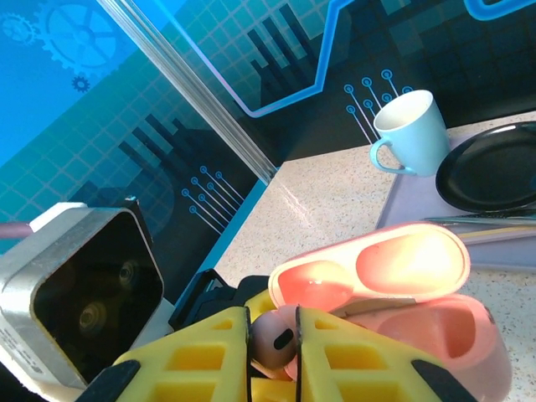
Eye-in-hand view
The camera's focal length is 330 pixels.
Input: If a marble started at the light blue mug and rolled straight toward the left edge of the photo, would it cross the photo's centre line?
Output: Yes
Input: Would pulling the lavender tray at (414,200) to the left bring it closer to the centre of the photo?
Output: Yes
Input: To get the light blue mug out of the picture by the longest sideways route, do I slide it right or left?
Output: Left
